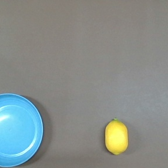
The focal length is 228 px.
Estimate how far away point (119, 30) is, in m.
0.632
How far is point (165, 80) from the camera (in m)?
0.617
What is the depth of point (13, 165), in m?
0.596
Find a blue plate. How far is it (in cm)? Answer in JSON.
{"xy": [8, 130], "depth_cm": 62.2}
